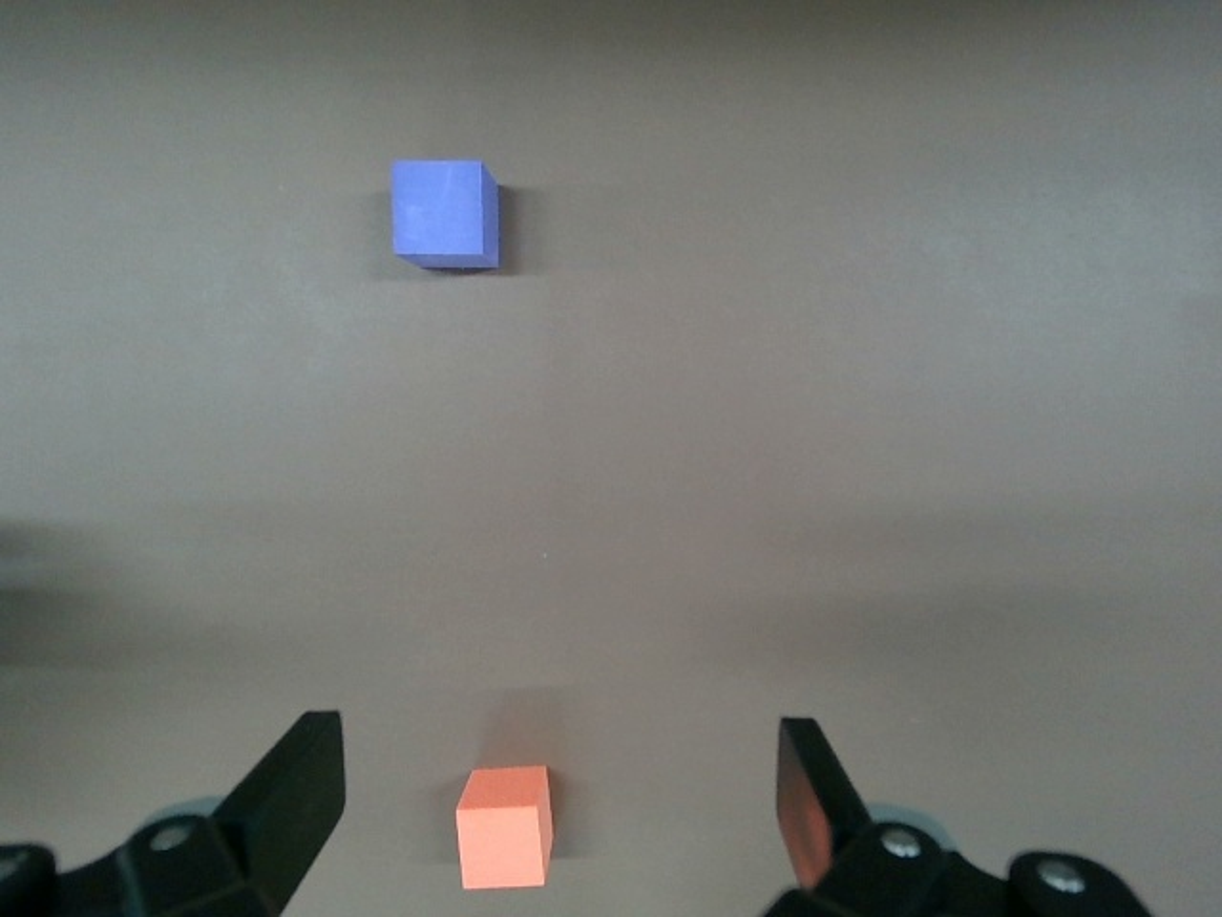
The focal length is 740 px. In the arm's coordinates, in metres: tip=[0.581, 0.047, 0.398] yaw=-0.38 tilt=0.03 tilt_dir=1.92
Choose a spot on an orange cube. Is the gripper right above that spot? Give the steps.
Orange cube: pixel (505, 826)
Spot straight below the gripper: (608, 493)
Error right in the picture ~ -0.077 m
Error up in the picture ~ -0.236 m
Picture right, in the arm's axes = (cos(yaw), sin(yaw)) = (cos(-0.38), sin(-0.38)) = (0.929, -0.371)
Picture up, in the arm's axes = (-sin(yaw), cos(yaw)) = (0.371, 0.929)
Move = error right * picture right + error up * picture up = -0.077 * (0.929, -0.371) + (-0.236) * (0.371, 0.929) = (-0.159, -0.191) m
Goal = tip + move = (0.581, 0.047) + (-0.159, -0.191) = (0.422, -0.144) m
Distance to move = sqrt((-0.159)**2 + (-0.191)**2) = 0.249 m
Lined up (within 0.02 m)? 0.249 >= 0.02, so no
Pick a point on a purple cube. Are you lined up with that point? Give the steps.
Purple cube: pixel (445, 211)
Spot straight below the gripper: (608, 493)
Error right in the picture ~ -0.101 m
Error up in the picture ~ 0.192 m
Picture right, in the arm's axes = (cos(yaw), sin(yaw)) = (cos(-0.38), sin(-0.38)) = (0.929, -0.371)
Picture up, in the arm's axes = (-sin(yaw), cos(yaw)) = (0.371, 0.929)
Move = error right * picture right + error up * picture up = -0.101 * (0.929, -0.371) + 0.192 * (0.371, 0.929) = (-0.023, 0.216) m
Goal = tip + move = (0.581, 0.047) + (-0.023, 0.216) = (0.558, 0.263) m
Distance to move = sqrt((-0.023)**2 + 0.216**2) = 0.217 m
Lined up (within 0.02 m)? 0.217 >= 0.02, so no
